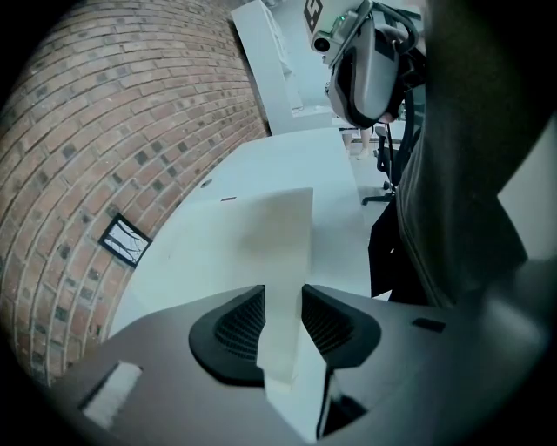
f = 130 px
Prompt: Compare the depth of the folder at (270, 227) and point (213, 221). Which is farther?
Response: point (213, 221)

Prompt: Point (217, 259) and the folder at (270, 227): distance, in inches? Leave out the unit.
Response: 2.9

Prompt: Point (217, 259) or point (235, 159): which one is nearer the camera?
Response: point (217, 259)

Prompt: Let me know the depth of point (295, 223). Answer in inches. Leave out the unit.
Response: 5.9

